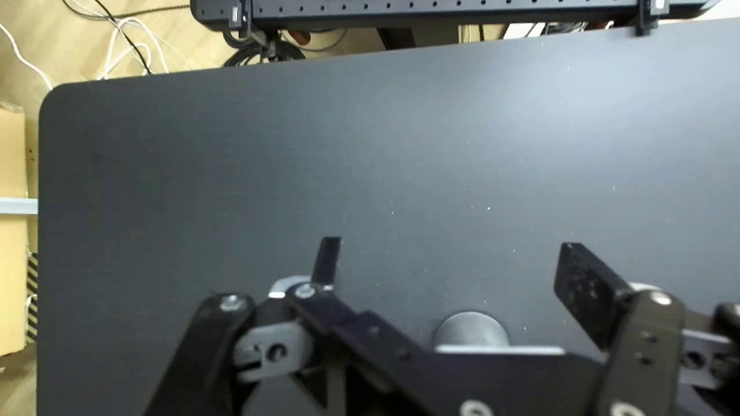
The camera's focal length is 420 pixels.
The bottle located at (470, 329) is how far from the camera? Its depth is about 452 millimetres.
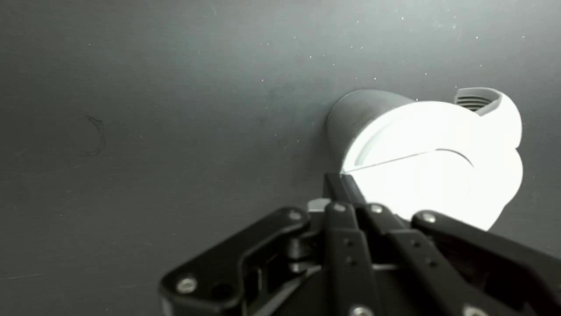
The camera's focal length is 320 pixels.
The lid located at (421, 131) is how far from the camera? Its depth is about 165 millimetres.
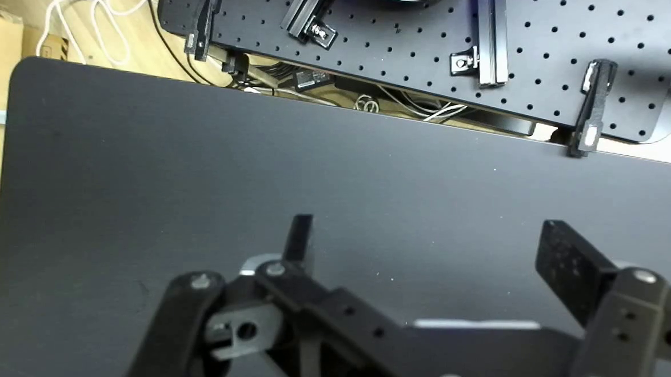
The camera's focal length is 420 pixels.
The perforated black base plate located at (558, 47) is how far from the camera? Its depth is about 462 millimetres.
